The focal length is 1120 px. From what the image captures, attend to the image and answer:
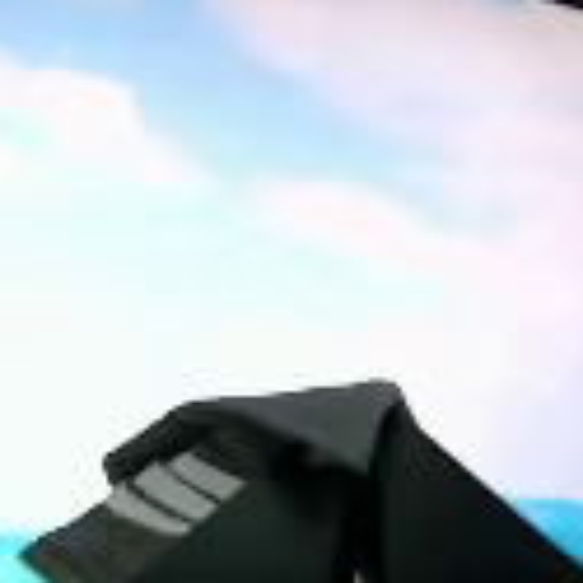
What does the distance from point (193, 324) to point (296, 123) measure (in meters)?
0.133

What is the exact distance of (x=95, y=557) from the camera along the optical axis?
11.6 cm

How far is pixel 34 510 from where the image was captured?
0.526m

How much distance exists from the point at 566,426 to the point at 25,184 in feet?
1.090

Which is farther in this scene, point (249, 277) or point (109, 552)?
point (249, 277)

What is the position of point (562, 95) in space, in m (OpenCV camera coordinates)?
(0.174, -0.126, 0.712)

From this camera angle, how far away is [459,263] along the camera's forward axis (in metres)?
0.651

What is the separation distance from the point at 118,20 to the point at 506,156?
0.245 metres

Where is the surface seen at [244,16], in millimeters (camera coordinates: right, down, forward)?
(-27, -157, 638)

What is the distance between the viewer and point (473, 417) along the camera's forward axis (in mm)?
627

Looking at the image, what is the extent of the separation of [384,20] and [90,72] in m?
0.188

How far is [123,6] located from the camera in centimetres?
61.0

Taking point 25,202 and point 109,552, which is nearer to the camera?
point 109,552

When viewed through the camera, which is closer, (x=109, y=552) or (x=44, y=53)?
(x=109, y=552)

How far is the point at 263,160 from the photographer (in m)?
0.621

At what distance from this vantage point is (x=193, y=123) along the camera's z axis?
610 mm

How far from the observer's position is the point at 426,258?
2.109 feet

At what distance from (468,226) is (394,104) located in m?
0.084

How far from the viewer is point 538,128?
69.6 cm

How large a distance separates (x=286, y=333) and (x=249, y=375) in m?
0.032

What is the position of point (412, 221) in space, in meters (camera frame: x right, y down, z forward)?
(0.070, -0.040, 0.646)
